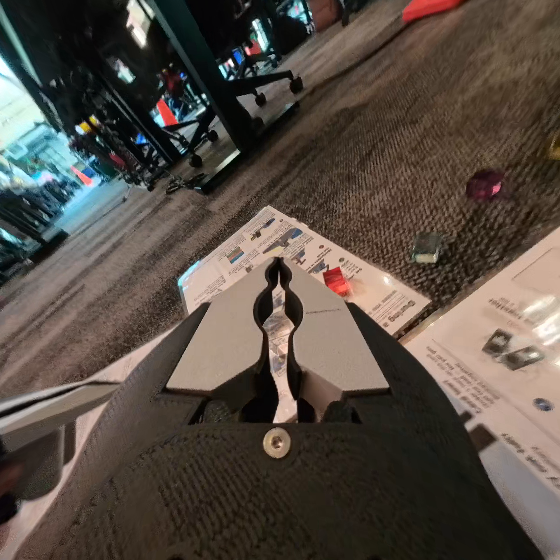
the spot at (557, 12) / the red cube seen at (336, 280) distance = 30.2 in
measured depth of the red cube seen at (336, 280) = 12.0 in
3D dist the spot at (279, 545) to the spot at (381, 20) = 81.0 in
